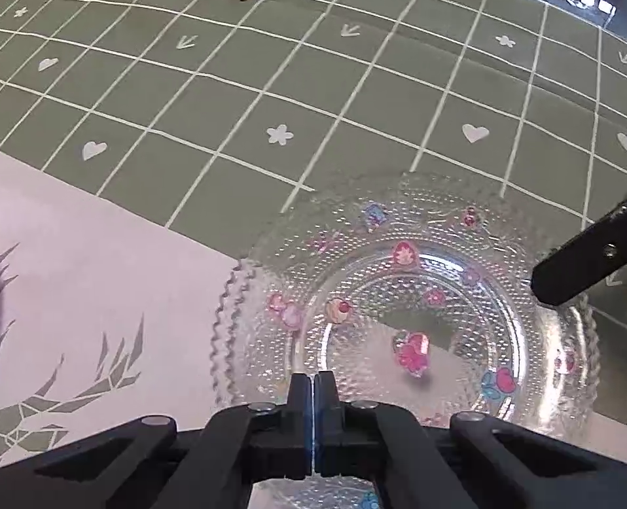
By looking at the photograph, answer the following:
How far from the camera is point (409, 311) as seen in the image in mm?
185

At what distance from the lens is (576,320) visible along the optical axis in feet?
0.590

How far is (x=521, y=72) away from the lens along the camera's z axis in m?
0.283

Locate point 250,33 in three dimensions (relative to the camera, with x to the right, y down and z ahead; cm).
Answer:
(-4.1, -14.5, 29.7)

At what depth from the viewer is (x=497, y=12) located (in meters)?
0.314

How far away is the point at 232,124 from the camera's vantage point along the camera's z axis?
0.260 m

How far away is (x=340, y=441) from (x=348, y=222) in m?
0.114

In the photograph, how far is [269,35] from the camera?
0.296m

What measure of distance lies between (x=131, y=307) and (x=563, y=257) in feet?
0.599

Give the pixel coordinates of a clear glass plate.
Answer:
[382,289]

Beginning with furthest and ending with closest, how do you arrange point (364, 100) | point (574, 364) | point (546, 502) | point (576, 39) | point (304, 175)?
point (576, 39), point (364, 100), point (304, 175), point (574, 364), point (546, 502)

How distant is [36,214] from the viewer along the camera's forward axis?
0.774 feet

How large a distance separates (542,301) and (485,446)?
0.114 meters

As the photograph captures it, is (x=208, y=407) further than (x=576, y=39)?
No

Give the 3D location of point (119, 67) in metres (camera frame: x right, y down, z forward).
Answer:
(-0.127, -0.123, 0.287)

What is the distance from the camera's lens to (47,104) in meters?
0.274

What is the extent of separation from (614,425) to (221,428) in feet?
0.609

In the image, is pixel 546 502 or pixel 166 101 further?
pixel 166 101
